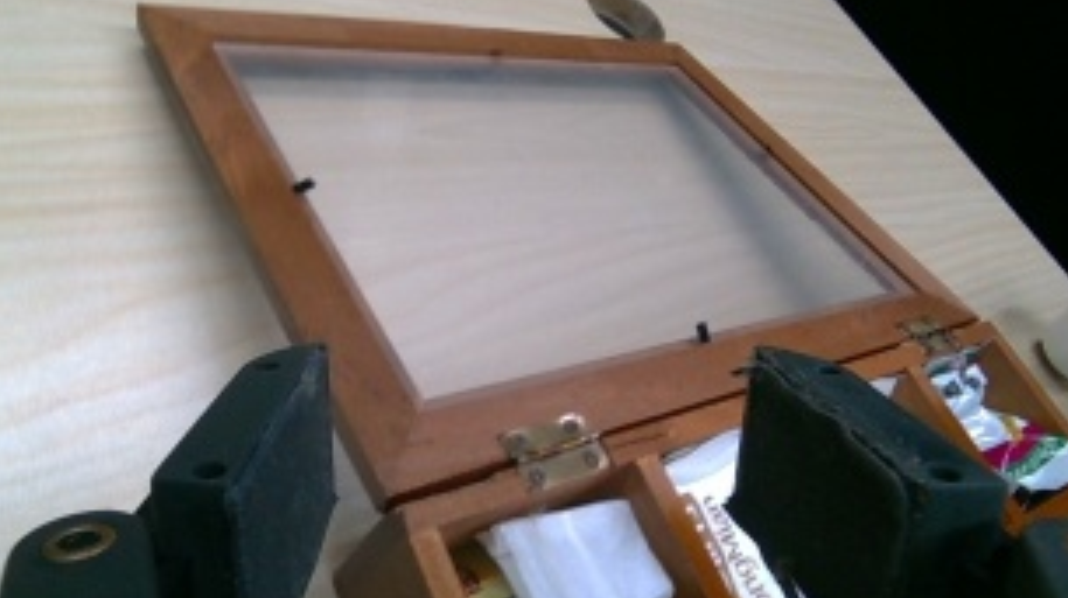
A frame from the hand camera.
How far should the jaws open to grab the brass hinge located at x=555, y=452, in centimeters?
1.4 centimeters.
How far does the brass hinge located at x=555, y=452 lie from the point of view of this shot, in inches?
6.9 inches.
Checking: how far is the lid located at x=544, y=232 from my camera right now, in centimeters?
29.1 centimeters.
